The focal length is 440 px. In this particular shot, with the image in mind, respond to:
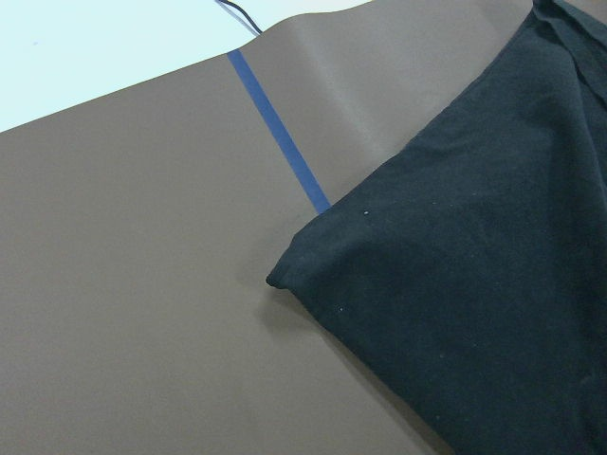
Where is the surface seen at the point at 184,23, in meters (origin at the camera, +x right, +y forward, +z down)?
(-0.128, 0.472, -0.222)

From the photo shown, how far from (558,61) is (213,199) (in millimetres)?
265

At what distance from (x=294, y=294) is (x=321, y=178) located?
0.281ft

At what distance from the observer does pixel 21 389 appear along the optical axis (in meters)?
0.236

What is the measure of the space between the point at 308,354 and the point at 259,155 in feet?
0.436

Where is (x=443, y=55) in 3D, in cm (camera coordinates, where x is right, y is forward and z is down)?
(10.7, 33.7, -13.4)

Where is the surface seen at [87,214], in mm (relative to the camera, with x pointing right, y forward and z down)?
(-135, 276, -10)

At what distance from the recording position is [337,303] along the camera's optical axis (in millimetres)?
248

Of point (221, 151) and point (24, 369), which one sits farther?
point (221, 151)

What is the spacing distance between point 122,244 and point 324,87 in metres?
0.175

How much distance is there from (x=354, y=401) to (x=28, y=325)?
188mm

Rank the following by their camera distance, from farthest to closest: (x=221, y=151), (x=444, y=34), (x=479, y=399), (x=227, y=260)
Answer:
(x=444, y=34) > (x=221, y=151) > (x=227, y=260) > (x=479, y=399)

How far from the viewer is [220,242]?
272 millimetres

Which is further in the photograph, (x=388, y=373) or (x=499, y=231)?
(x=499, y=231)

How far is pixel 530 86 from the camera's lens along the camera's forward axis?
31.3 cm

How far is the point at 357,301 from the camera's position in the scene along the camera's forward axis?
249mm

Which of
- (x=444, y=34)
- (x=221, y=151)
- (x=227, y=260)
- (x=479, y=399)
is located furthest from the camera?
(x=444, y=34)

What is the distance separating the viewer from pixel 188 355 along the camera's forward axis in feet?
0.808

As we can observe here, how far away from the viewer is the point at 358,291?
0.820 ft

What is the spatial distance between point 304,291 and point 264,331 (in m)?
0.034

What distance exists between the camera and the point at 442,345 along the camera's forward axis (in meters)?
0.248

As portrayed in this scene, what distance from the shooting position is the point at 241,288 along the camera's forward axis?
0.262 m

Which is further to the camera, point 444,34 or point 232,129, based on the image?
point 444,34
